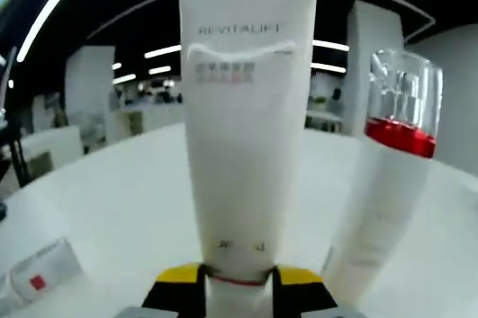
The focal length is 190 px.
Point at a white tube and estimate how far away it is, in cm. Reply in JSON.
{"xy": [248, 31], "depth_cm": 4.5}
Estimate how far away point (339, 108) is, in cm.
357.1
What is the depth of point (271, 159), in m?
0.067
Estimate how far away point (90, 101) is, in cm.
279.1
